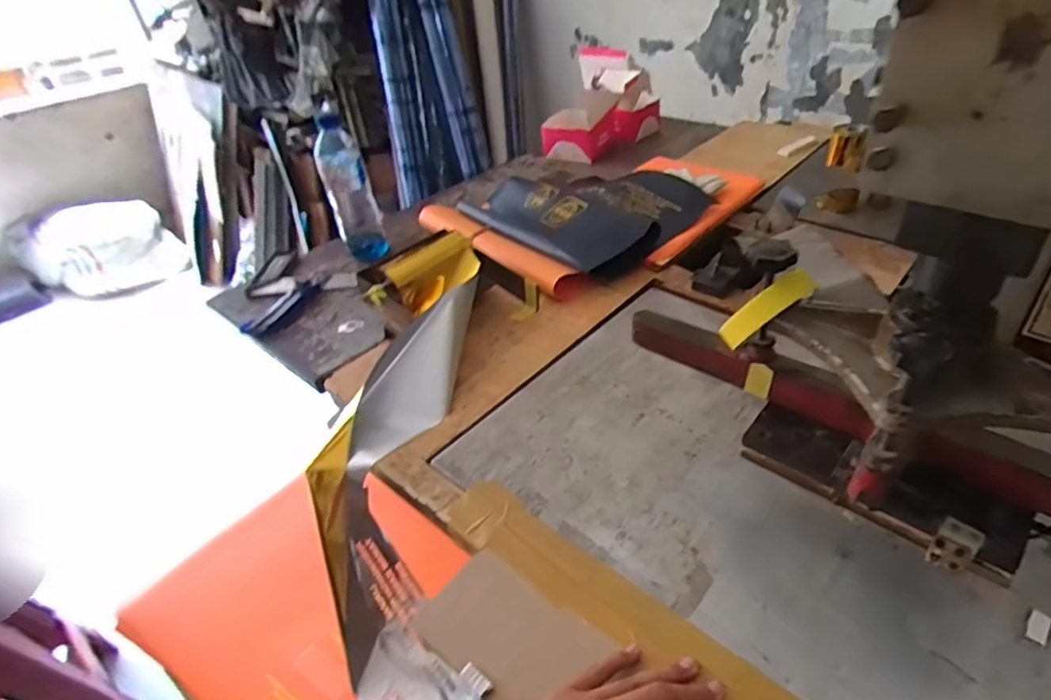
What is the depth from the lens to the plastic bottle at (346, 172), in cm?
91.8
